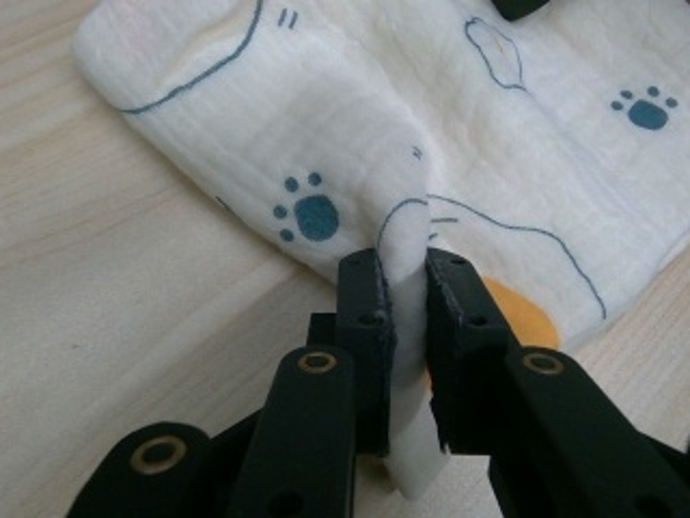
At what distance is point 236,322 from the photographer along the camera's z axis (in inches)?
4.32

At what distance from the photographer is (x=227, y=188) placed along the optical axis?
9.4cm

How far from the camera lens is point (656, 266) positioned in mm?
97

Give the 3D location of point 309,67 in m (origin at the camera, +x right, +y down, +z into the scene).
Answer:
(-0.007, -0.040, 0.099)

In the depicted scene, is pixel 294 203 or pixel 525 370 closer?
pixel 525 370

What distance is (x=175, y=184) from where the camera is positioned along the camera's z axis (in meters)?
0.118

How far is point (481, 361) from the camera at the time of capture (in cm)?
7.1

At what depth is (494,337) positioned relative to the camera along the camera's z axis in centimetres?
7.0

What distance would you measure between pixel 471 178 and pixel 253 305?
58 millimetres

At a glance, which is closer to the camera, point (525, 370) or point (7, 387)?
point (525, 370)

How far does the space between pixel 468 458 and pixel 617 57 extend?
118 millimetres

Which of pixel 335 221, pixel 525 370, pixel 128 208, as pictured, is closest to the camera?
pixel 525 370

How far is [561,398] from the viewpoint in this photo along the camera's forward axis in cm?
6.0

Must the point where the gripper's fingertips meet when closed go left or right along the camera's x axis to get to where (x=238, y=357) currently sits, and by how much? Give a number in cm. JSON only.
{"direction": "left", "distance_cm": 3.8}

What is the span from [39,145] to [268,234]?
68mm

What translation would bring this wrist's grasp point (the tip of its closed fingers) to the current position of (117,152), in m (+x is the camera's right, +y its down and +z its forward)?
(-0.070, -0.034, 0.006)

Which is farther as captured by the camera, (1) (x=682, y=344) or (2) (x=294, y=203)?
(1) (x=682, y=344)

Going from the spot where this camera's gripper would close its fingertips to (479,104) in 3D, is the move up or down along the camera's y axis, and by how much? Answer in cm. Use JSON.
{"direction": "up", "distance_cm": 4.1}

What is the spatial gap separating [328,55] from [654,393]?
116 mm

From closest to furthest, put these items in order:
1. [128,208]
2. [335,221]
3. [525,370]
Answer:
[525,370], [335,221], [128,208]

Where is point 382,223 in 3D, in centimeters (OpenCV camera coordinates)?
(0.7, -0.7, 8.9)

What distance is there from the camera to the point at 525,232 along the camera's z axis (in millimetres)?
96

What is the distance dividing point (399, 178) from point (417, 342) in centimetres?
3.2

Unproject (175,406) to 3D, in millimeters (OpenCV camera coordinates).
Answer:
(-37, 32, 103)

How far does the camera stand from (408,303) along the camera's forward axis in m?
0.087

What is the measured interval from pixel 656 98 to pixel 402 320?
4.27 inches

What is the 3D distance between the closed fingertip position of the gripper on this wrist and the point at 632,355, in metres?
0.065
